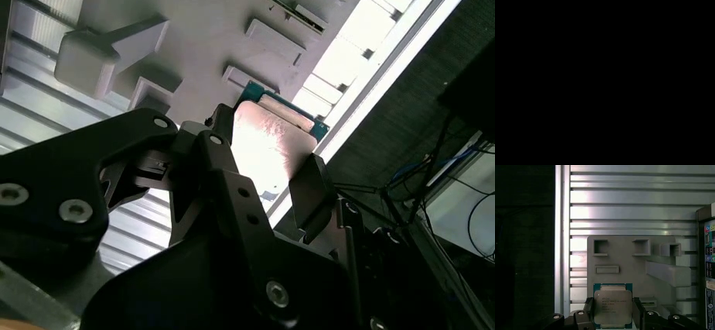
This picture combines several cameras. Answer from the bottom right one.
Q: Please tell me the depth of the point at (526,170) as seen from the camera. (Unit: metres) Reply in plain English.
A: The point at (526,170) appears at a camera distance of 1.160 metres.
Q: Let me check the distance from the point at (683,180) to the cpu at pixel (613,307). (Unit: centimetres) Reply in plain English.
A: From the point at (683,180) to the cpu at pixel (613,307) it is 36.4 centimetres.
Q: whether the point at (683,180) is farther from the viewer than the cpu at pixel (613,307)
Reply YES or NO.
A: YES
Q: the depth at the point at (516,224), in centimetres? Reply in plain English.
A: Measured from the camera, the point at (516,224) is 116.0 centimetres away.
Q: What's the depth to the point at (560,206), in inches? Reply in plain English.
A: In this image, the depth of the point at (560,206) is roughly 13.2 inches.
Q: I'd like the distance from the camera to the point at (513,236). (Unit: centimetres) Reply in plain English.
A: The point at (513,236) has a depth from the camera of 116.0 centimetres.
